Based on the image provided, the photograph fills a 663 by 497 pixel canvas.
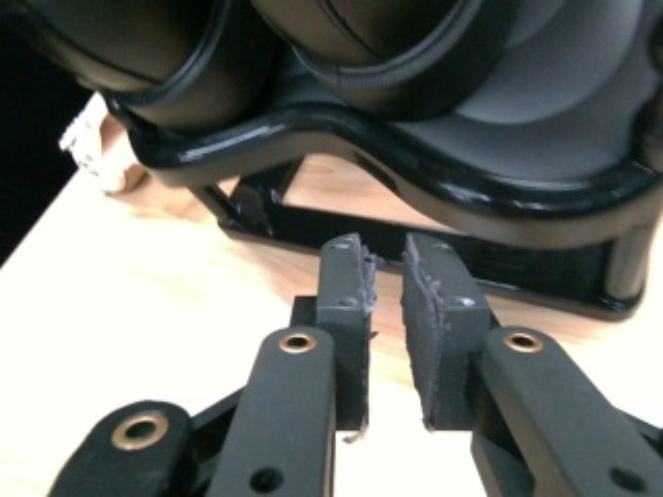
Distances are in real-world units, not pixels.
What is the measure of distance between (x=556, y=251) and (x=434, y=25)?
0.140 m

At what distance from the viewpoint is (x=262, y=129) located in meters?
0.202

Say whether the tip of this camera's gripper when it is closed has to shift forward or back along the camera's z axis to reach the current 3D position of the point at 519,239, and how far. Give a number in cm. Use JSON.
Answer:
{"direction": "forward", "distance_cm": 3.6}

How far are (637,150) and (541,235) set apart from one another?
3.6 centimetres

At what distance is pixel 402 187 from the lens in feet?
0.557

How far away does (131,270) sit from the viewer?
36.6cm

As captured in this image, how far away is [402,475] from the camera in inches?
8.36

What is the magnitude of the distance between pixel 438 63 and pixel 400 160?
0.037 m

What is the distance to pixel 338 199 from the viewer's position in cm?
31.6

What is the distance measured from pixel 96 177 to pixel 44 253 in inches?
3.64

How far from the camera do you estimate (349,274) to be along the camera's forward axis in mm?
91

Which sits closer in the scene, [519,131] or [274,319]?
[519,131]

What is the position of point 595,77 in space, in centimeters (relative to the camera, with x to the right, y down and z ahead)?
(8.8, -5.7, 14.5)

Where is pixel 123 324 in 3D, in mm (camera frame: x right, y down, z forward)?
(-154, 56, 339)

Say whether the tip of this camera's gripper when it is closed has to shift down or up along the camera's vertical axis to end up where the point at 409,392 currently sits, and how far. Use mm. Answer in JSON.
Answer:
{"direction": "down", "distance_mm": 68}

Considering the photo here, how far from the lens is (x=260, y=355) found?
0.229 feet

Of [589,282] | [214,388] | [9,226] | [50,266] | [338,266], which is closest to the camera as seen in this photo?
[338,266]

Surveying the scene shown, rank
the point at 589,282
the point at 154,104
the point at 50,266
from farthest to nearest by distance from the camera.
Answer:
the point at 50,266 > the point at 589,282 > the point at 154,104

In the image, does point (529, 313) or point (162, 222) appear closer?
point (529, 313)

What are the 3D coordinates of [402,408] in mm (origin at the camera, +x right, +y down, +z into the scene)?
(36, 82, 227)

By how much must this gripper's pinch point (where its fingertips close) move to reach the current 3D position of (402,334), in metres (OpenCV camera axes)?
(0.027, 0.041, 0.136)

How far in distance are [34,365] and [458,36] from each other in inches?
14.94

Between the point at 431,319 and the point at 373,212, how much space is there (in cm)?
22.1

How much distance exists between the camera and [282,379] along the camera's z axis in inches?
2.52

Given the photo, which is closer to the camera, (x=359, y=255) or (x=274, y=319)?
(x=359, y=255)

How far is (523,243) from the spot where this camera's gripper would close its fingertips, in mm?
65

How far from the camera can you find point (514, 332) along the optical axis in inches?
2.92
